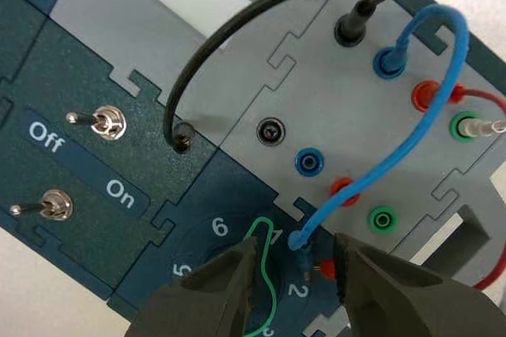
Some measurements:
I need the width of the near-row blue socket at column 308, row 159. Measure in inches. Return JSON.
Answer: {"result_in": 0.5}
